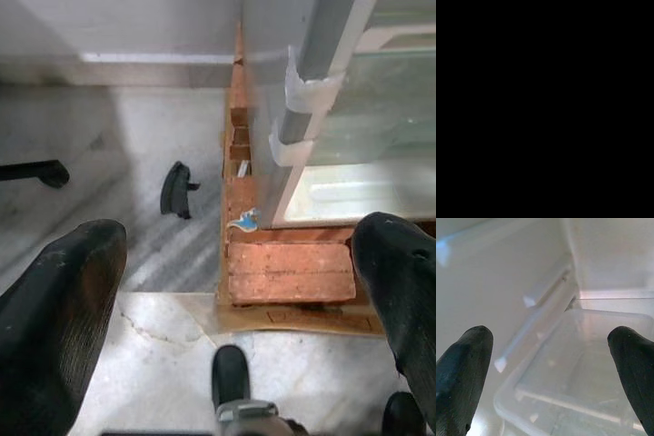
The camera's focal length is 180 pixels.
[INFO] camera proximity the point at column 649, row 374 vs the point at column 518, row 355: The point at column 649, row 374.
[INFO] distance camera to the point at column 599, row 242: 31.2 cm.
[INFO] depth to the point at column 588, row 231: 30.8 cm.
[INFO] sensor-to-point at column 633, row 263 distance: 31.0 cm.
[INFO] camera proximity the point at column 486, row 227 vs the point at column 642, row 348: The point at column 642, row 348.
